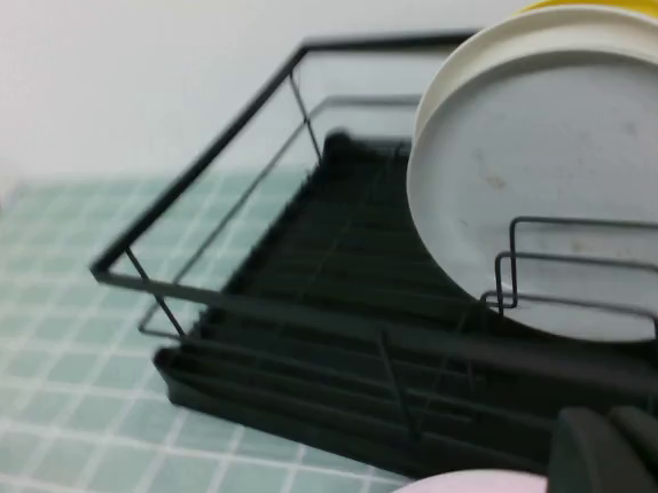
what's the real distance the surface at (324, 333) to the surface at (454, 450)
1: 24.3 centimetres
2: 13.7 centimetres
2
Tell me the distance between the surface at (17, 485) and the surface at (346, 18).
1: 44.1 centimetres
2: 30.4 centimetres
1
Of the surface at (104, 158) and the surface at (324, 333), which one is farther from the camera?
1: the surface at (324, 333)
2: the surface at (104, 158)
2
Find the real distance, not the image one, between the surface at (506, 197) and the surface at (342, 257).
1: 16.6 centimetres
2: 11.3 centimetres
1
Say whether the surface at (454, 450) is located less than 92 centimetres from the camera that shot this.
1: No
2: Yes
2
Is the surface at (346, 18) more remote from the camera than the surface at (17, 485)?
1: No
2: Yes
2
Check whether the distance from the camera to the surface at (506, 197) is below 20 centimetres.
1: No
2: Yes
1
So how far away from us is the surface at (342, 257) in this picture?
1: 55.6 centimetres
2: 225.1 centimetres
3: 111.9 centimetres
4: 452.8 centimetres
1
